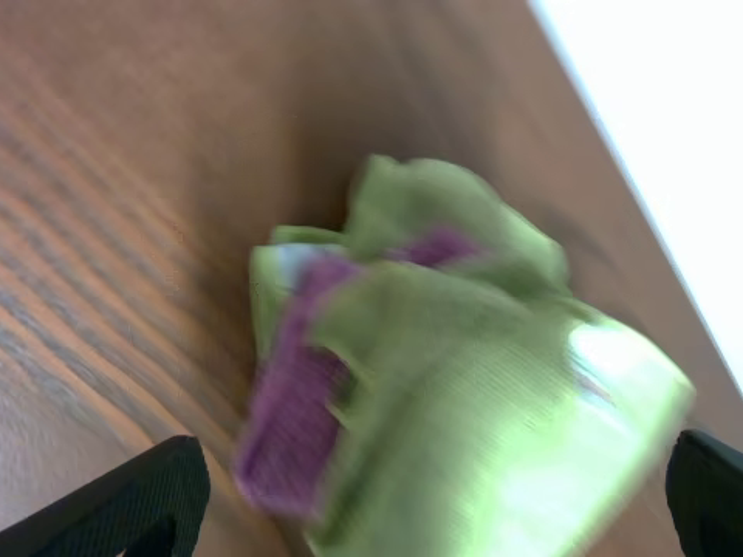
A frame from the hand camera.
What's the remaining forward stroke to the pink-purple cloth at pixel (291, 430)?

The pink-purple cloth at pixel (291, 430) is 2.7 in ahead.

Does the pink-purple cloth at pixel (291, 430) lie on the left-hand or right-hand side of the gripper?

Pretty sure it's left.

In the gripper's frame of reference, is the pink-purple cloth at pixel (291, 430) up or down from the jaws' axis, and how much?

The up/down move of the end effector in its own frame that lines it up with the pink-purple cloth at pixel (291, 430) is 2.2 in down.

